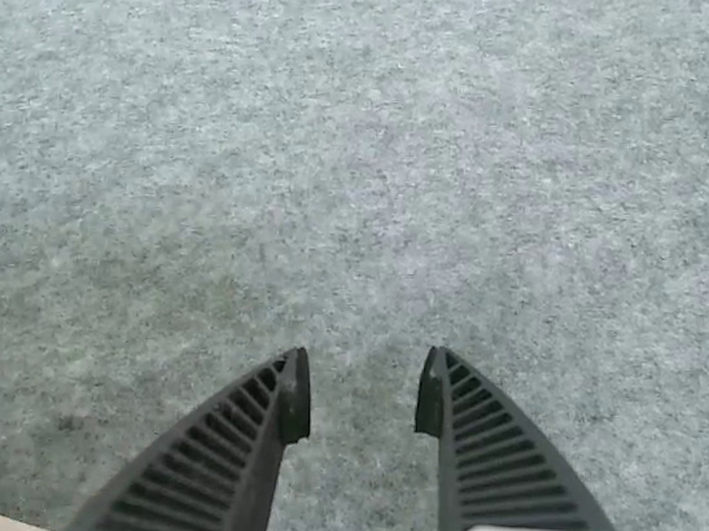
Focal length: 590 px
What is the distance between the surface at x=491, y=264 and the surface at x=349, y=488, measured point to point?
A. 6.4 in B. 1.5 in C. 2.4 in D. 3.9 in

D. 3.9 in

What is the distance between the surface at x=73, y=154 and the surface at x=694, y=99, measured point to point?
A. 15.6 in B. 10.9 in

B. 10.9 in

What is the distance between the surface at x=270, y=407 and the surface at x=335, y=522, measured point to point?
A. 3.5 in B. 37.0 in C. 16.9 in D. 7.7 in

A. 3.5 in

